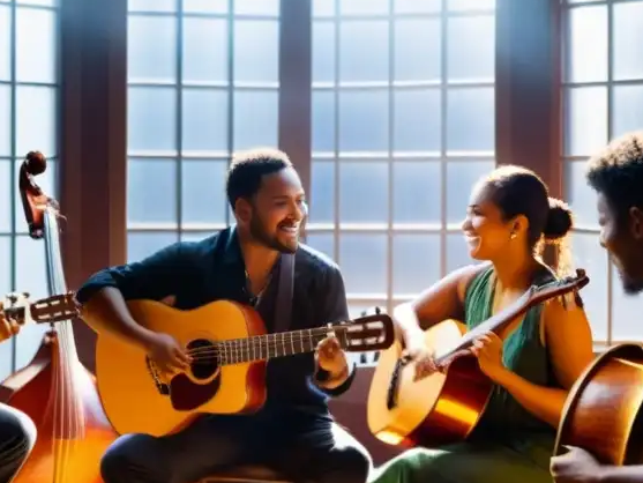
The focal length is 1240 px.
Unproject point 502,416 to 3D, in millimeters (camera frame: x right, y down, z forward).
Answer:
(534, 516, 3651)

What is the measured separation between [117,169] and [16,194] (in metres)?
0.45

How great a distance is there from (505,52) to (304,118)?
0.87 meters

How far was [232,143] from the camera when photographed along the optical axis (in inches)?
211

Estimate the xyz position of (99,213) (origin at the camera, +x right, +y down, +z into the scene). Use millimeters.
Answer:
(-923, -118, 5149)

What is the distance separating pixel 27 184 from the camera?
3927 mm

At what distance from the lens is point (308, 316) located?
3.56 meters

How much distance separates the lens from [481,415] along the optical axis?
3579 mm

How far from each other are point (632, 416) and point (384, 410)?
1.39 m

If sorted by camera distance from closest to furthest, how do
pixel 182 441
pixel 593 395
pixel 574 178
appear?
pixel 593 395, pixel 182 441, pixel 574 178

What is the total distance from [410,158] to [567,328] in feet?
6.42

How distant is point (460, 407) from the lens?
139 inches

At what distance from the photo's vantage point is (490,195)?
11.9ft

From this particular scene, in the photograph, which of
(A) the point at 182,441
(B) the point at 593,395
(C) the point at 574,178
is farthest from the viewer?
(C) the point at 574,178

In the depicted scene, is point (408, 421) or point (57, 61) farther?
point (57, 61)

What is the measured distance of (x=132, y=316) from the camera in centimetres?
353

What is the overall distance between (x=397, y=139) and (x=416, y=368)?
193 centimetres

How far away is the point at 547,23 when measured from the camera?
5.02 metres

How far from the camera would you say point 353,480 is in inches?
134

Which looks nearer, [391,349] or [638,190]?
[638,190]

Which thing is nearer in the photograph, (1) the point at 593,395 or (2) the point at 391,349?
(1) the point at 593,395

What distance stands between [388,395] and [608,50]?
6.58 feet

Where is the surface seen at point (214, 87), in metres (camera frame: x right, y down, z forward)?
(-0.46, -0.66, 5.34)
